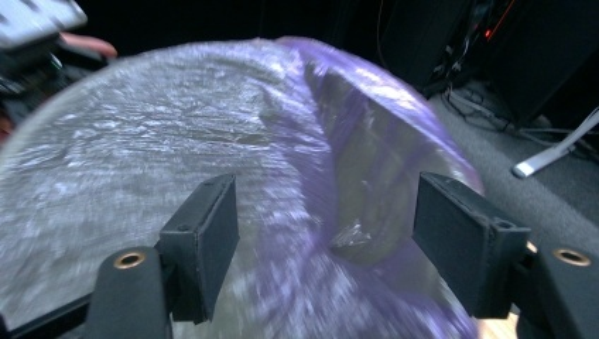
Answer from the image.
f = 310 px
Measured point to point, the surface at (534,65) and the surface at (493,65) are 1.0 feet apart.
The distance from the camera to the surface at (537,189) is 4.6 feet.
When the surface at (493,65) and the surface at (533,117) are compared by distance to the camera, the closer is the surface at (533,117).
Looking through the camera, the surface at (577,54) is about 4.0 feet away.
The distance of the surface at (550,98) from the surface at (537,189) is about 1.4 feet.
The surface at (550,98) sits 4.4 feet from the camera.
